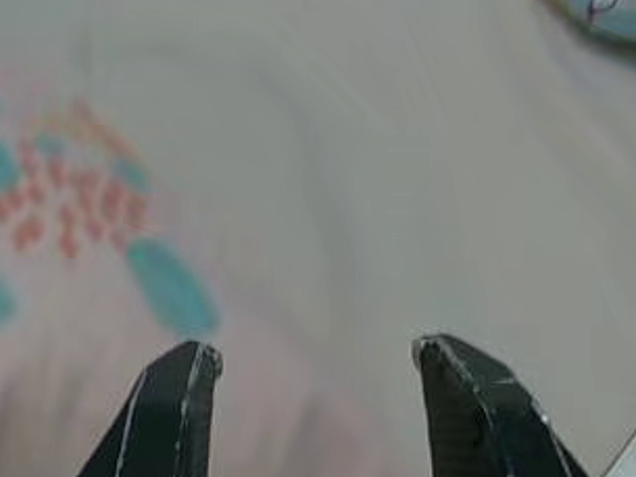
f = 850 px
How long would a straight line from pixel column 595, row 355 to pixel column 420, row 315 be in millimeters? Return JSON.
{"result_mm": 79}
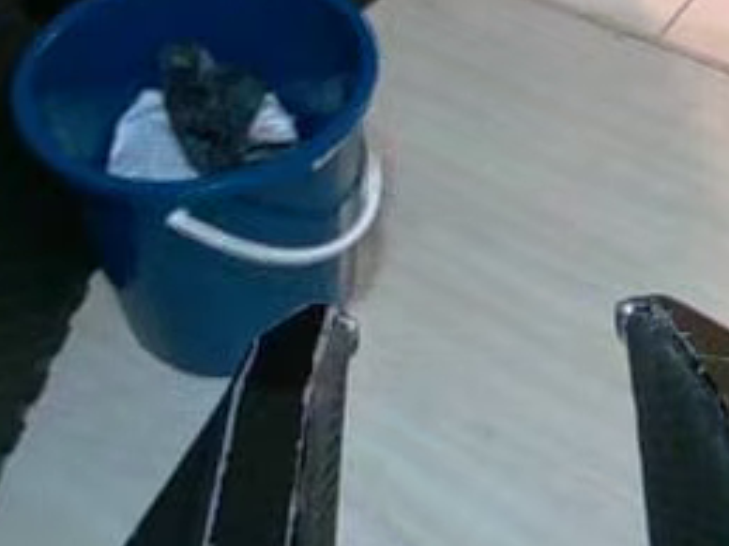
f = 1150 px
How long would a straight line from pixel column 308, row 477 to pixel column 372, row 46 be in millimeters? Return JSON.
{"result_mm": 831}
